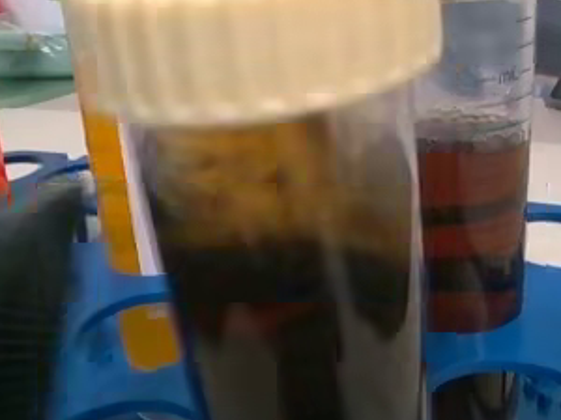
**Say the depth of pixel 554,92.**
16.3 in

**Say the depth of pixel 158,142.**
2.7 in

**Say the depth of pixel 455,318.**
5.5 in

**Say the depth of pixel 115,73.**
2.5 in

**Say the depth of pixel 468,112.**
5.1 in

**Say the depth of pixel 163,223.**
2.9 in

